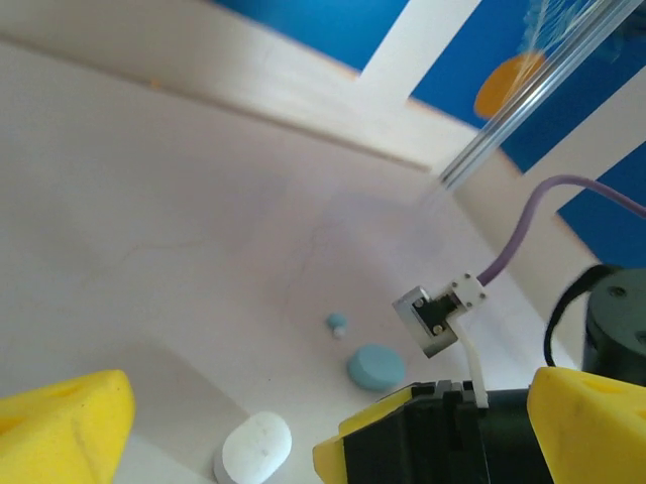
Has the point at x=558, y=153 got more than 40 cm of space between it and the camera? Yes
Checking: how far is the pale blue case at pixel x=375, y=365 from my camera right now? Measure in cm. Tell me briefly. From the lens, the pale blue case at pixel x=375, y=365 is about 39.8 cm away.
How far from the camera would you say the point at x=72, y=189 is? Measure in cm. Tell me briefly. The point at x=72, y=189 appears at a camera distance of 37.3 cm.
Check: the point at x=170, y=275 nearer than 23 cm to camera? No
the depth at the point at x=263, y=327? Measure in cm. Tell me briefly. In camera coordinates, the point at x=263, y=327 has a depth of 38.7 cm.
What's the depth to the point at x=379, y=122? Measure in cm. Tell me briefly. The distance between the lens and the point at x=379, y=122 is 79.5 cm.
